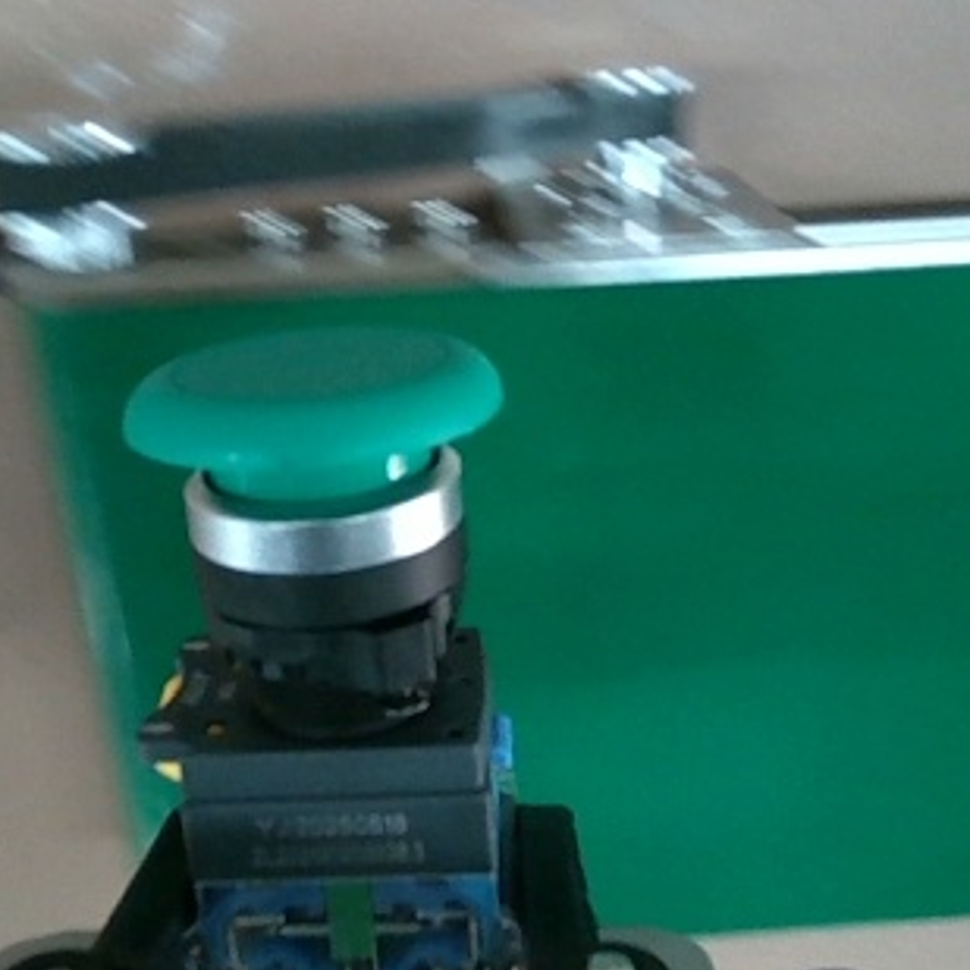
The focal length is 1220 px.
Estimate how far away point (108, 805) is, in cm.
32.8
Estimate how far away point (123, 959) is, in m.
0.12
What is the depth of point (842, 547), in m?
0.22
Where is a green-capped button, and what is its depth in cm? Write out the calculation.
Location: (306, 415)
Edges: (127, 414), (491, 414)
Span in pixels = 491 − 127 = 364 px
Physical span ≈ 3.7 cm
Depth = focal length × physical span / span in pixels = 1220 × 3.7 / 364 = 12.4 cm
